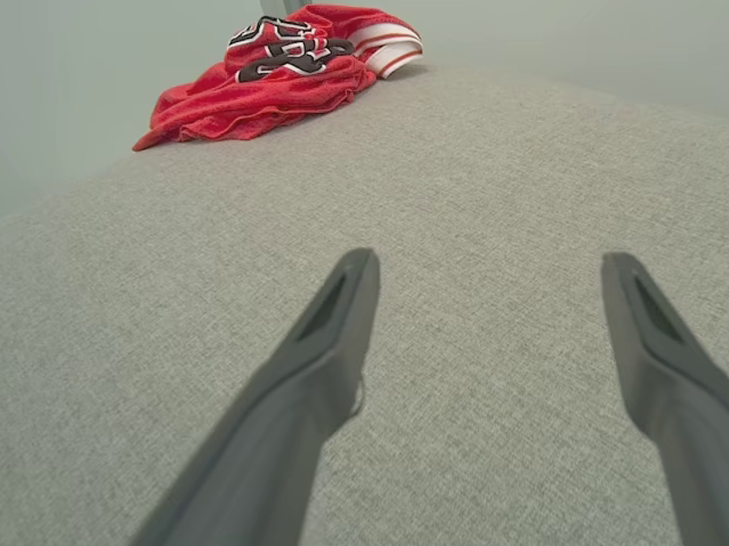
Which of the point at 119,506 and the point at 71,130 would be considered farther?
the point at 71,130

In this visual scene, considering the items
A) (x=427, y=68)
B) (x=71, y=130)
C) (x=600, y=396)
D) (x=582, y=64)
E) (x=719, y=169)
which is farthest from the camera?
(x=71, y=130)

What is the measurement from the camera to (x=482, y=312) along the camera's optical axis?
243 mm

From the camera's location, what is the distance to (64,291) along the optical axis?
13.65 inches

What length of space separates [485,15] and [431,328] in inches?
26.95

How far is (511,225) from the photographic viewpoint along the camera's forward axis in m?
0.282

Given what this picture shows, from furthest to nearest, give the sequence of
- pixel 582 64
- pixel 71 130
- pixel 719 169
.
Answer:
pixel 71 130 → pixel 582 64 → pixel 719 169

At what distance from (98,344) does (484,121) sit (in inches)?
10.62

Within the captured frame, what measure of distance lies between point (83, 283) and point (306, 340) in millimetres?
298

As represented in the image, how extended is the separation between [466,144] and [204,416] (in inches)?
8.81

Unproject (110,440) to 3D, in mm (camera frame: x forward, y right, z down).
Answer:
(257, -102, 68)

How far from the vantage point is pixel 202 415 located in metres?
0.249

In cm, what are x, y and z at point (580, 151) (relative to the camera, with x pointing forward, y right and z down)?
(32.7, 13.3, -7.5)

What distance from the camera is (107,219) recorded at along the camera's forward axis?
1.309 feet

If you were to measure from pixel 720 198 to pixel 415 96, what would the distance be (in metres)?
0.261

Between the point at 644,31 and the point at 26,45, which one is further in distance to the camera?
the point at 26,45

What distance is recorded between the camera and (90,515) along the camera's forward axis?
0.235m

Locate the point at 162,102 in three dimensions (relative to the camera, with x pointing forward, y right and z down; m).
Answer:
(0.538, -0.181, -0.156)

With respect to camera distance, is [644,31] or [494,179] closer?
[494,179]

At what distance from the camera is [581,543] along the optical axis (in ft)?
0.543

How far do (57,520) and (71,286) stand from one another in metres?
0.147

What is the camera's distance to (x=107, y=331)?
0.308 m

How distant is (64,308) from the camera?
0.335 m
